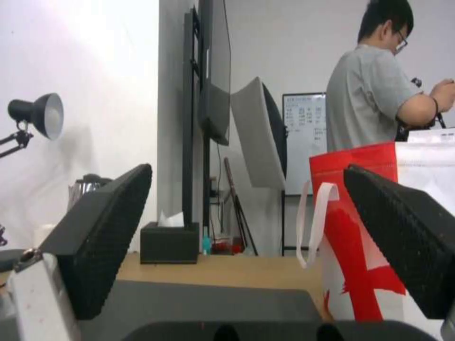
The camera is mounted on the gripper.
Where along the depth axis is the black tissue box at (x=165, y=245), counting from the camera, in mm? 817 mm
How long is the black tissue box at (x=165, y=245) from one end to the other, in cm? 20.4 cm
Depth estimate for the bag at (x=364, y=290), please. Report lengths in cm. 34.7 cm
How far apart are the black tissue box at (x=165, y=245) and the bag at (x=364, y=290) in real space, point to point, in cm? 64.2 cm
